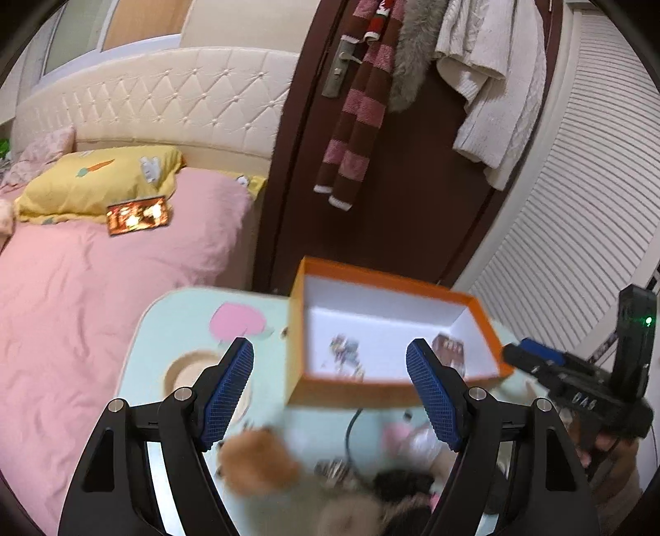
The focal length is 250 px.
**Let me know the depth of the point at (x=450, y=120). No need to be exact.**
The camera is 583 mm from the point at (x=450, y=120).

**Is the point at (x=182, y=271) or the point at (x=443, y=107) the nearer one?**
Closer: the point at (x=182, y=271)

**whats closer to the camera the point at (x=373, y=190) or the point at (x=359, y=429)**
Going with the point at (x=359, y=429).

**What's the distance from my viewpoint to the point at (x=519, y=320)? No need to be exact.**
The point at (x=519, y=320) sits about 617 mm away.

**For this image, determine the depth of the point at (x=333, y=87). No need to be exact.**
Approximately 552 mm.

